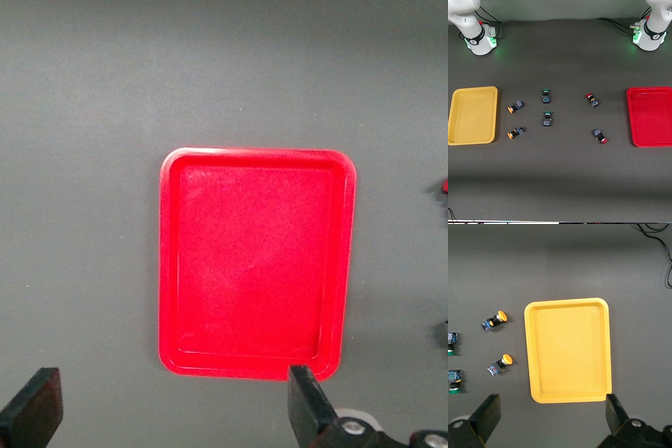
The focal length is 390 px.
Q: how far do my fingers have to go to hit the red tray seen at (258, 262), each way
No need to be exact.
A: 0.09m to the right; 0.00m up; 0.41m forward
